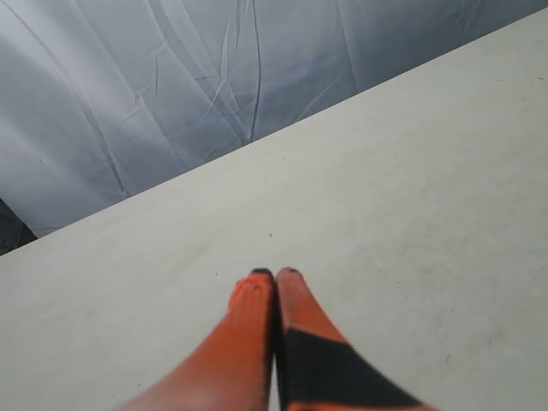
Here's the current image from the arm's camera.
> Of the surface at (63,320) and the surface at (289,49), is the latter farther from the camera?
yes
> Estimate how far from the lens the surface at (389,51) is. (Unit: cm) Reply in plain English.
It's 84.4 centimetres away.
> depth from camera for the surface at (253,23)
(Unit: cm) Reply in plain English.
It's 74.1 centimetres away.
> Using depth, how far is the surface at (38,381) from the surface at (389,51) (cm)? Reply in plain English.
Close to 78.4 centimetres.
